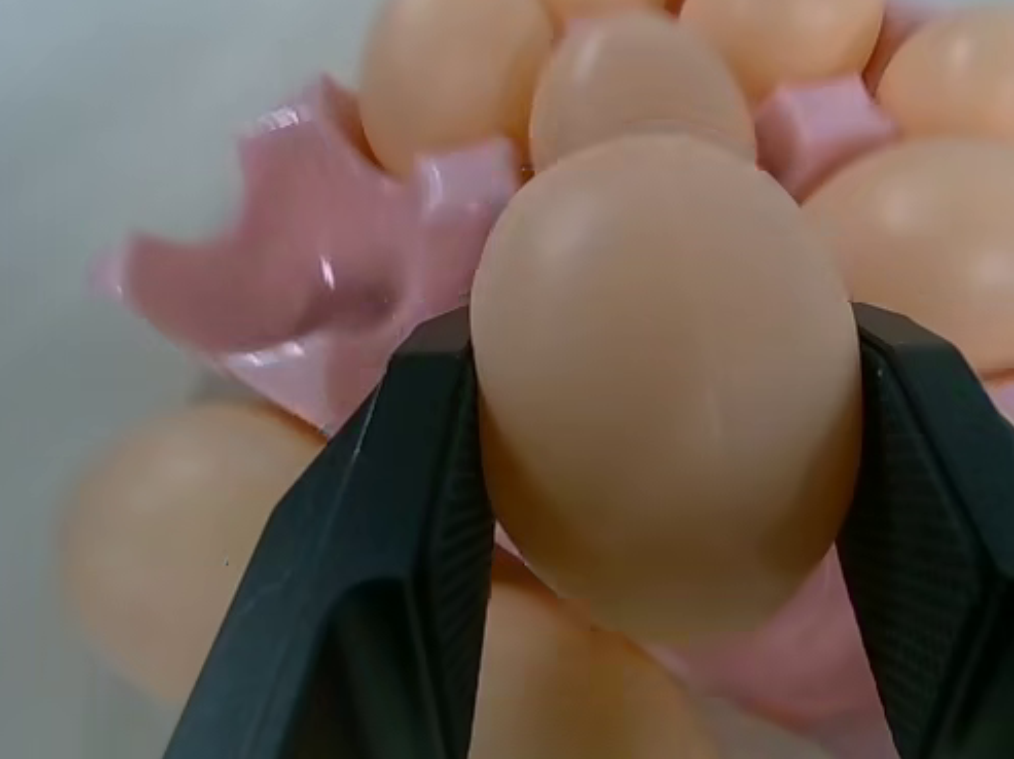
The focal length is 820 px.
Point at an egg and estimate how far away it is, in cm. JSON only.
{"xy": [667, 326], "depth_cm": 7.0}
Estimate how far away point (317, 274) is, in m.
0.13
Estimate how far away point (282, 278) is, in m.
0.13
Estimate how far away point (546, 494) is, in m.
0.07
